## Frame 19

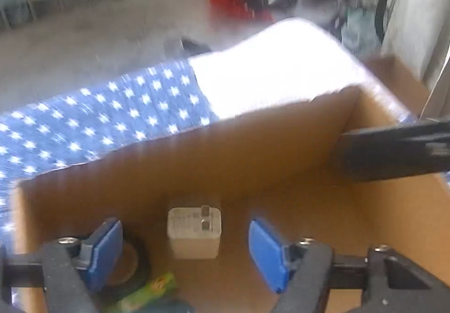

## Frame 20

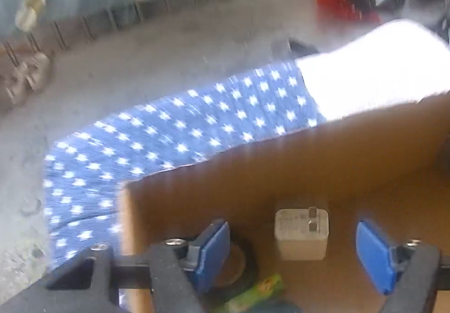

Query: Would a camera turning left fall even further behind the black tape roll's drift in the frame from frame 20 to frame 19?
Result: No.
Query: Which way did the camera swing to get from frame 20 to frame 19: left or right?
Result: Right.
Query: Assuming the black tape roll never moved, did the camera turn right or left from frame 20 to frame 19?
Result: Right.
